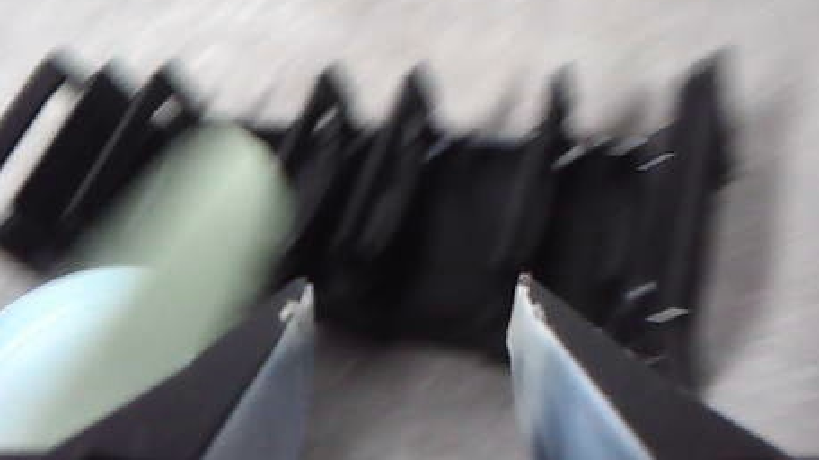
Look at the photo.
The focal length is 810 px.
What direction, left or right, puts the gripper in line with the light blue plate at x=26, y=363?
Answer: left
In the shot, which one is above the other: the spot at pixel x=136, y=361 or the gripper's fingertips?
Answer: the gripper's fingertips
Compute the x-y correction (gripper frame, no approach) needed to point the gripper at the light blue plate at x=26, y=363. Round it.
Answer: left: 20 centimetres; down: 19 centimetres
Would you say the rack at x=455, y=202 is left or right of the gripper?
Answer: right
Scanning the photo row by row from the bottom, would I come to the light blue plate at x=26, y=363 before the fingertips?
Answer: yes
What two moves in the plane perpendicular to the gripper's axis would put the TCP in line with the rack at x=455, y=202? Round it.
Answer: right: 2 centimetres; down: 11 centimetres
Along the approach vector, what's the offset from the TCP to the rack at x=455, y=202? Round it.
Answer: approximately 26 centimetres
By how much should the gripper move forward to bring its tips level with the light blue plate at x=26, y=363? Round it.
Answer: approximately 24 centimetres
